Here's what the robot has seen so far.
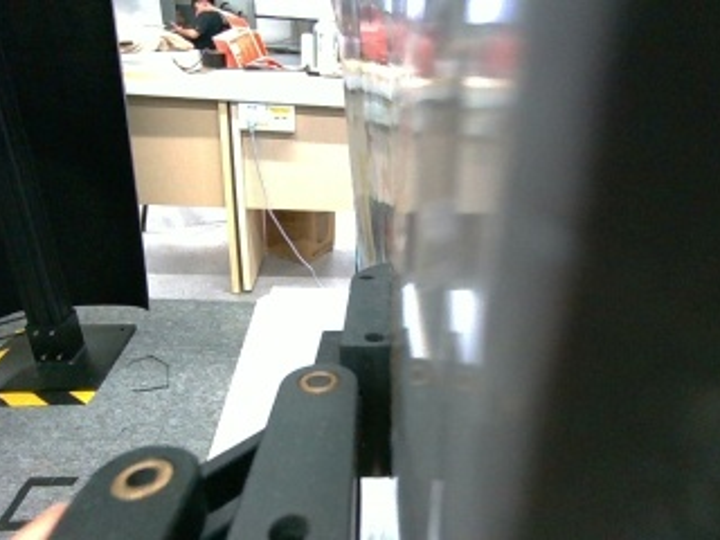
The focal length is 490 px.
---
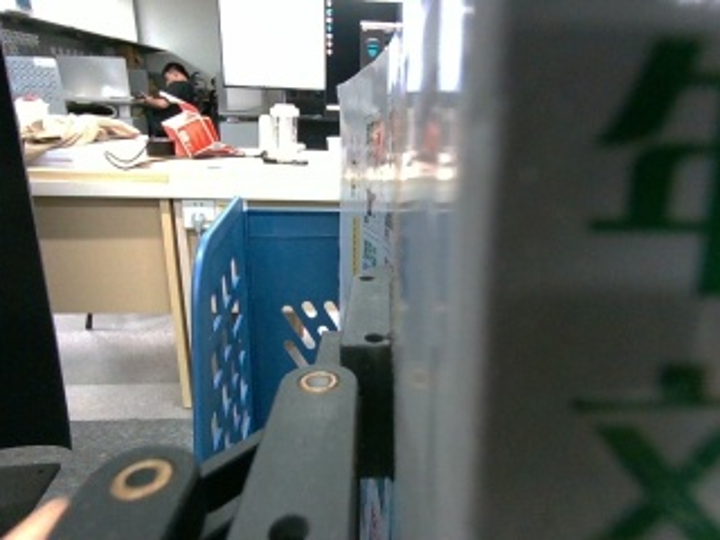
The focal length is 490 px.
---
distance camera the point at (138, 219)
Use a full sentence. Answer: The scene depth at the point at (138, 219) is 4.5 feet.
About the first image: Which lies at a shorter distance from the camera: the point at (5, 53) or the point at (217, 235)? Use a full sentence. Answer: In the comparison between the point at (5, 53) and the point at (217, 235), the closer to the camera is the point at (5, 53).
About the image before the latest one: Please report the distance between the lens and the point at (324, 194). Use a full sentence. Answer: The distance from the camera to the point at (324, 194) comes out to 5.5 feet.
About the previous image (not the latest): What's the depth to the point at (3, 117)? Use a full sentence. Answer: The camera sees the point at (3, 117) at a depth of 3.6 feet.
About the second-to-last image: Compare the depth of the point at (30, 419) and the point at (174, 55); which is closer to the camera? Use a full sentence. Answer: Of the point at (30, 419) and the point at (174, 55), the camera is closer to the point at (30, 419).
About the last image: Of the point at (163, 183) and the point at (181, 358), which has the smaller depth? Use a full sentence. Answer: Measured from the camera, the closer of the point at (163, 183) and the point at (181, 358) is the point at (163, 183).
